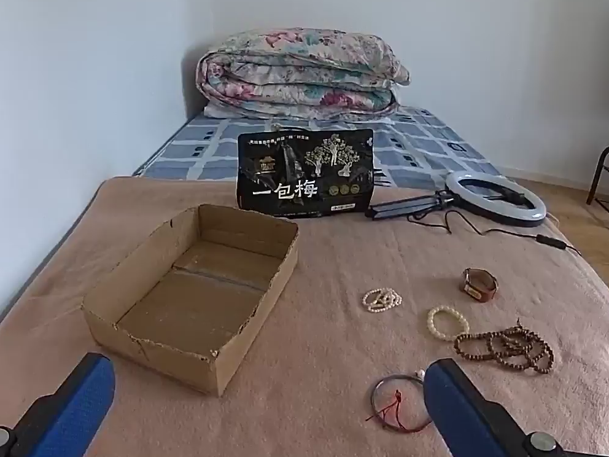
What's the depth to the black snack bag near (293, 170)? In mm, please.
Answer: 611 millimeters
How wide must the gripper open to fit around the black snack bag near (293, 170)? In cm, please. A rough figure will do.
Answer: 15 centimeters
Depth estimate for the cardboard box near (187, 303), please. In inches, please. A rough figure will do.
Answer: 18 inches
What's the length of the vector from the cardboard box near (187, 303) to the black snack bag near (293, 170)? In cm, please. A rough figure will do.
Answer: 29 centimeters
